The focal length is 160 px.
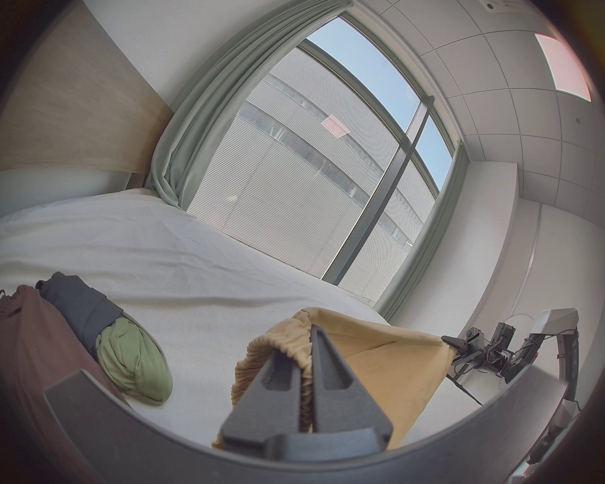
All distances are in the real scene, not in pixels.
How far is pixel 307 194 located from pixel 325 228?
333 millimetres

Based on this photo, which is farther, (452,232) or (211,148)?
(452,232)

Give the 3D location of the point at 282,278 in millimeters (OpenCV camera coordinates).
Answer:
(-105, 194, 858)

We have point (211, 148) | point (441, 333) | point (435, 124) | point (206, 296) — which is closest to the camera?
point (206, 296)

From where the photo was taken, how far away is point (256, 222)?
1161 mm

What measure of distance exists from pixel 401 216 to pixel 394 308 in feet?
3.496

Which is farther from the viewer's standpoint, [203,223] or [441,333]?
[441,333]

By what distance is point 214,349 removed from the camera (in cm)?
26.4

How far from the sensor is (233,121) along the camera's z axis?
0.818 metres

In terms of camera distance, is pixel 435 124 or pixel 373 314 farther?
pixel 435 124

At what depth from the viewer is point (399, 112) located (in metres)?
1.314

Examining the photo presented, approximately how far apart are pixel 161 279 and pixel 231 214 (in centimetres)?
81.9

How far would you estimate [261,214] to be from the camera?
1.156 meters

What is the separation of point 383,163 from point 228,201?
4.814ft

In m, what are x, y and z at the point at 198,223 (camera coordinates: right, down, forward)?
(-0.592, -0.107, 0.841)

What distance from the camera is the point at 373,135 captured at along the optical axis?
1.308m

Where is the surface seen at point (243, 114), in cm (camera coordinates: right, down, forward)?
(-39.8, -87.1, 90.0)

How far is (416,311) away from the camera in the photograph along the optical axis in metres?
1.615

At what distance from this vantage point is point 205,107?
2.166 ft

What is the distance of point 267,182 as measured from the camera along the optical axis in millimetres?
1108

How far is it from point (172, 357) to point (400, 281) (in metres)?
1.955

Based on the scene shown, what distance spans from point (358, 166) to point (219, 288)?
1425 millimetres

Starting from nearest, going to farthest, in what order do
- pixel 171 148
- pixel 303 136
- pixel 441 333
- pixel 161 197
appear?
pixel 171 148 → pixel 161 197 → pixel 303 136 → pixel 441 333
